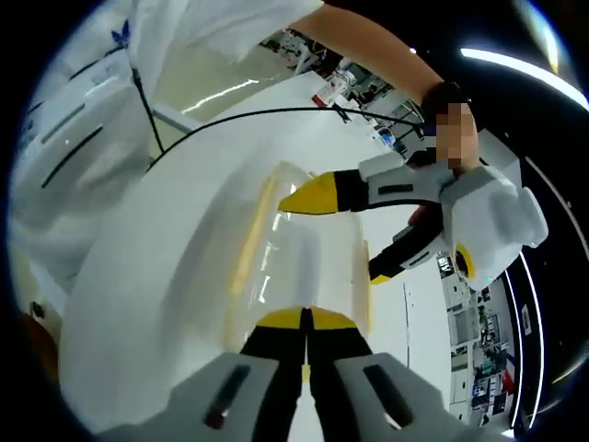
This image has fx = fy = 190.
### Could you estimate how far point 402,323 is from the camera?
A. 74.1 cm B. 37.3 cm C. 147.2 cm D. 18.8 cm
B

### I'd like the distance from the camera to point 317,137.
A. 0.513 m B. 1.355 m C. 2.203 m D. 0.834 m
A

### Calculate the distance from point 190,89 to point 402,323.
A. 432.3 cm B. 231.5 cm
B

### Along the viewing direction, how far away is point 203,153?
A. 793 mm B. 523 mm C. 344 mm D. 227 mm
D

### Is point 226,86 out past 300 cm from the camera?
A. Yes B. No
B

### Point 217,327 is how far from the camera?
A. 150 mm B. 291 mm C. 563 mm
A

